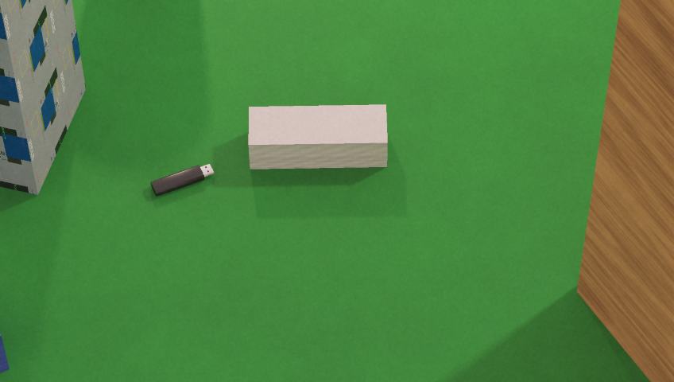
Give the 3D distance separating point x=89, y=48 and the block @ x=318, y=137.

0.6 feet

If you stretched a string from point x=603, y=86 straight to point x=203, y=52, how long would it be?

0.9 feet

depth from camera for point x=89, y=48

4.5 feet

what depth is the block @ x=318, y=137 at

4.3 feet

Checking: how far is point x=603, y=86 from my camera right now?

4.5 feet

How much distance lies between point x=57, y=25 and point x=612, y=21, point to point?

1.2 feet

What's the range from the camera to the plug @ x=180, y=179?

4.3 feet

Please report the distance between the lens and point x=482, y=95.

4.5 feet

